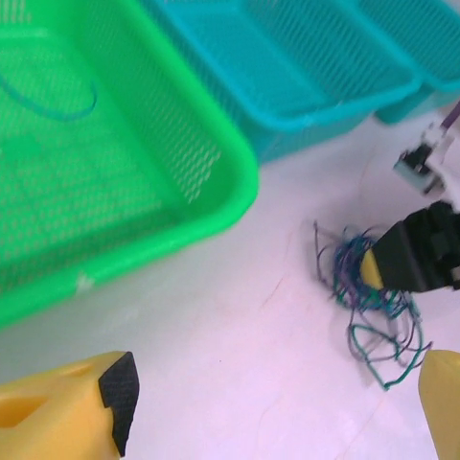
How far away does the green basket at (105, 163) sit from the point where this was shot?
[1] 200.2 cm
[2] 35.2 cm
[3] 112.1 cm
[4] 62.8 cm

2

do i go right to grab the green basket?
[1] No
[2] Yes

1

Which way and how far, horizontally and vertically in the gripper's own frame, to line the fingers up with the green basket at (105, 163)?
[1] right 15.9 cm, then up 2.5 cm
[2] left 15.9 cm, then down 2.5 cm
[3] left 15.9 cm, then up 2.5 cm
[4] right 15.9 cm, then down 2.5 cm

2

